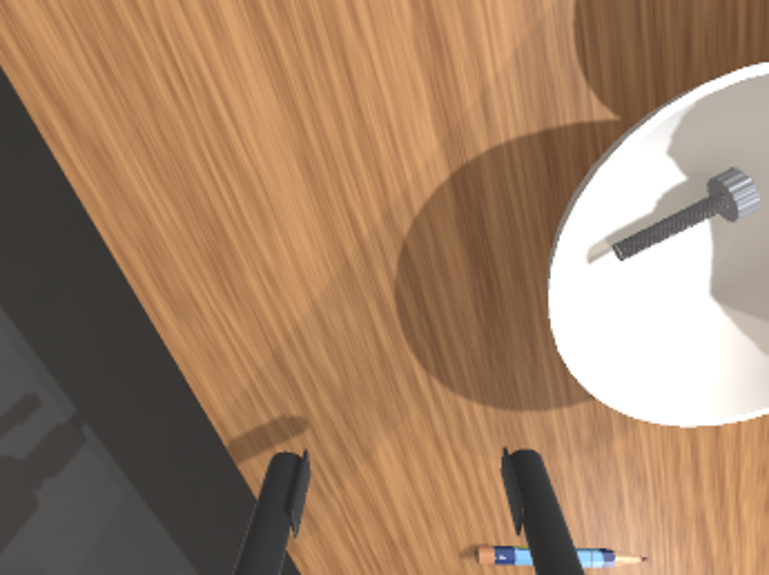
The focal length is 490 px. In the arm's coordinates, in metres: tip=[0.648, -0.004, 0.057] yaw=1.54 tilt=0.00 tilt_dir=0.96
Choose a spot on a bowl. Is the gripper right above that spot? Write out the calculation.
Bowl: at (765, 275)
Where the gripper would land: (402, 336)
Error right in the image ≈ 0.151 m
Error up in the image ≈ 0.032 m
Image right, in the arm's axes = (cos(yaw), sin(yaw)) = (cos(1.54), sin(1.54)) = (0.031, 1.000)
Image up, in the arm's axes = (-sin(yaw), cos(yaw)) = (-1.000, 0.031)
Move = error right × image right + error up × image up = 0.151 × (0.031, 1.000) + 0.032 × (-1.000, 0.031) = (-0.027, 0.152) m
Goal = tip + move = (0.648, -0.004) + (-0.027, 0.152) = (0.621, 0.148) m
Length of the move = √((-0.027)² + 0.152²) = 0.154 m
Lined up (within 0.02 m)? 0.154 ≥ 0.02, so no
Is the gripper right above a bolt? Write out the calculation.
Bolt: at (723, 199)
Where the gripper would land: (402, 336)
Error right in the image ≈ 0.121 m
Error up in the image ≈ 0.066 m
Image right, in the arm's axes = (cos(yaw), sin(yaw)) = (cos(1.54), sin(1.54)) = (0.031, 1.000)
Image up, in the arm's axes = (-sin(yaw), cos(yaw)) = (-1.000, 0.031)
Move = error right × image right + error up × image up = 0.121 × (0.031, 1.000) + 0.066 × (-1.000, 0.031) = (-0.062, 0.123) m
Goal = tip + move = (0.648, -0.004) + (-0.062, 0.123) = (0.586, 0.119) m
Length of the move = √((-0.062)² + 0.123²) = 0.138 m
Lined up (within 0.02 m)? 0.138 ≥ 0.02, so no
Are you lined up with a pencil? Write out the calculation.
Pencil: at (585, 553)
Where the gripper would land: (402, 336)
Error right in the image ≈ 0.106 m
Error up in the image ≈ -0.148 m
Image right, in the arm's axes = (cos(yaw), sin(yaw)) = (cos(1.54), sin(1.54)) = (0.031, 1.000)
Image up, in the arm's axes = (-sin(yaw), cos(yaw)) = (-1.000, 0.031)
Move = error right × image right + error up × image up = 0.106 × (0.031, 1.000) + (-0.148) × (-1.000, 0.031) = (0.151, 0.101) m
Goal = tip + move = (0.648, -0.004) + (0.151, 0.101) = (0.799, 0.097) m
Length of the move = √(0.151² + 0.101²) = 0.182 m
Lined up (within 0.02 m)? 0.182 ≥ 0.02, so no
